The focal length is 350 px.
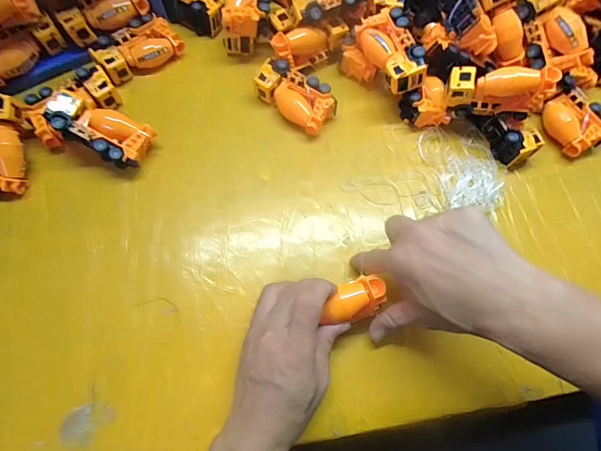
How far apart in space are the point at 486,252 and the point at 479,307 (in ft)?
0.135

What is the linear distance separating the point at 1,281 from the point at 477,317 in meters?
0.453

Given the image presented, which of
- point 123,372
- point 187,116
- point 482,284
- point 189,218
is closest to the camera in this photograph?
point 482,284

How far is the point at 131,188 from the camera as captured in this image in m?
0.412

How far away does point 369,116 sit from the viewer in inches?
17.89

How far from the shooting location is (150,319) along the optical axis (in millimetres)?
356

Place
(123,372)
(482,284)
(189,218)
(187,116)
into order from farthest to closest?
1. (187,116)
2. (189,218)
3. (123,372)
4. (482,284)

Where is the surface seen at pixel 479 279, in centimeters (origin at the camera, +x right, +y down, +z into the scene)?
(12.8, 3.8, 25.3)

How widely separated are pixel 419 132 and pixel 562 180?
0.589 feet

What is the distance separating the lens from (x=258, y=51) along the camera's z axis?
0.488 metres

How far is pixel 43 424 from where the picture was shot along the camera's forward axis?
324 mm

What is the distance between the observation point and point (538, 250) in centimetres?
39.4

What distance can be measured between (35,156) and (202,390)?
13.17 inches

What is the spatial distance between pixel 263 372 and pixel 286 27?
0.408m

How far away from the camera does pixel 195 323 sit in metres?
0.357

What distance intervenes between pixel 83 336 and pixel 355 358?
10.44 inches

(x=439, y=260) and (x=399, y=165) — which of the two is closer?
(x=439, y=260)

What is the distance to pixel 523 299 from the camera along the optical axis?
240mm

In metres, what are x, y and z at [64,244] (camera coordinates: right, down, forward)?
(-0.254, 0.020, 0.381)

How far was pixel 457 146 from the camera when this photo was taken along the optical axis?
0.435 metres

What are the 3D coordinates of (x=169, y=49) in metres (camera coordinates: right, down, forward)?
(-0.172, -0.231, 0.467)

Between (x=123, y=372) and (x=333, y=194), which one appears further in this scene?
(x=333, y=194)

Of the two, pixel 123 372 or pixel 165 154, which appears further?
pixel 165 154
